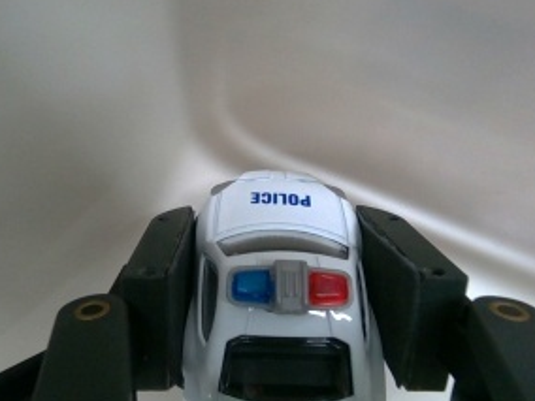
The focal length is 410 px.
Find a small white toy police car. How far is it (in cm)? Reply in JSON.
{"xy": [285, 360], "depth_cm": 7.3}
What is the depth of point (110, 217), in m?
0.139
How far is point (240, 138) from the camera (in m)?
0.132
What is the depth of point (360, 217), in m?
0.095
